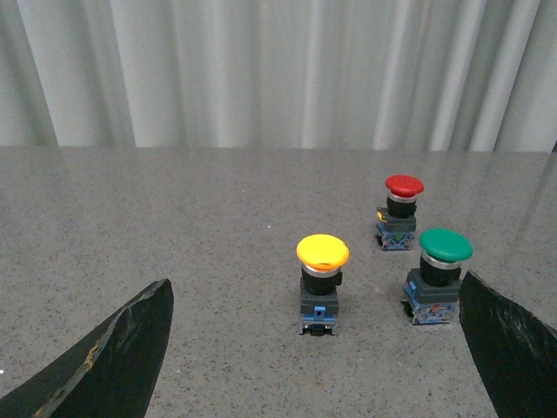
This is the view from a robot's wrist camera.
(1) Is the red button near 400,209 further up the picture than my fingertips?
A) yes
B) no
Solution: A
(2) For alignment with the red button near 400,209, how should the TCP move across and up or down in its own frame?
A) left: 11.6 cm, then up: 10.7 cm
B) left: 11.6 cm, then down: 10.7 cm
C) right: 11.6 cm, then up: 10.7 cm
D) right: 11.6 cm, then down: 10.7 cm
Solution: D
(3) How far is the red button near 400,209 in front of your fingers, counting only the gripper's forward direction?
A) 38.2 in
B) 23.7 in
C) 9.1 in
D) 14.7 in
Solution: C
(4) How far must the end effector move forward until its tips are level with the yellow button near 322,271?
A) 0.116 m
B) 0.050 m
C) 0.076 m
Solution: A
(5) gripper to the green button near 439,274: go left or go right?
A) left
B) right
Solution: B
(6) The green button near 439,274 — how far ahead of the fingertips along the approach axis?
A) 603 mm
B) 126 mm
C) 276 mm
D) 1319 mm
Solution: B
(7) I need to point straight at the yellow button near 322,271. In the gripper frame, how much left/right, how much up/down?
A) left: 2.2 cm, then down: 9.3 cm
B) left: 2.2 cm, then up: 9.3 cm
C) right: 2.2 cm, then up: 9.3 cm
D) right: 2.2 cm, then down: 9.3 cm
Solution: D
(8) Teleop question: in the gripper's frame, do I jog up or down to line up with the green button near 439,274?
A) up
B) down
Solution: B
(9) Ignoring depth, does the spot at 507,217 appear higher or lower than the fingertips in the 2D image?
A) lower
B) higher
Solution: B
